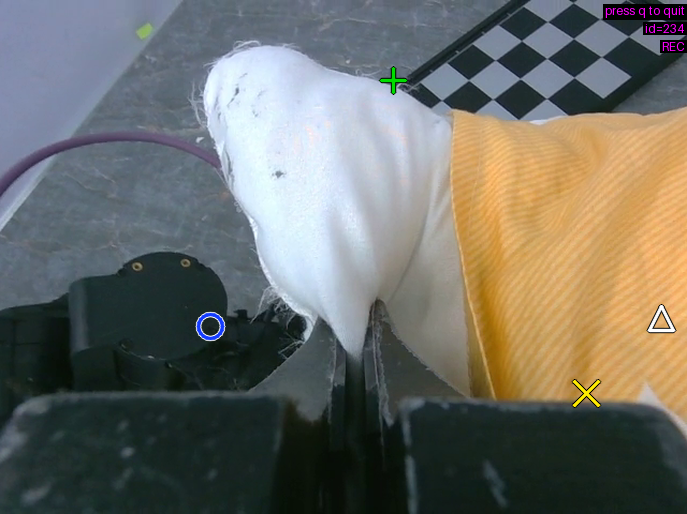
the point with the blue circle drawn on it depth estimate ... 22.6 cm
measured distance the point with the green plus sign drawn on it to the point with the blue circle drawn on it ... 41.5 cm
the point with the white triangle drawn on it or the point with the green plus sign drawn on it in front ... The point with the white triangle drawn on it
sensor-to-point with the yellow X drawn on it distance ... 13.0 cm
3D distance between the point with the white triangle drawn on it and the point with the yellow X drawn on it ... 3.4 cm
